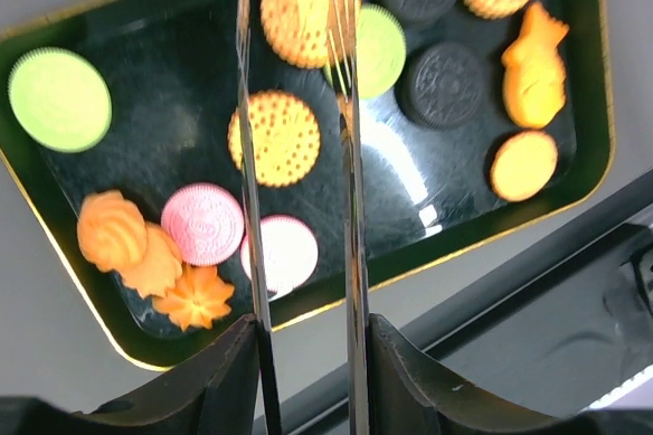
<question>How far does the black rail at pixel x=528, y=280 sit to either side of the jaws, in mm? Use a full sentence.</question>
<answer>Centering the tool tip on the black rail at pixel x=528, y=280 calls for a sideways translation of 161 mm right.</answer>
<question>Along the direction of approach, how far does the black rail at pixel x=528, y=280 lie ahead of the tips, in mm? Use a full sentence.</question>
<answer>Along where the gripper points, the separation between its tips and the black rail at pixel x=528, y=280 is 123 mm.</answer>
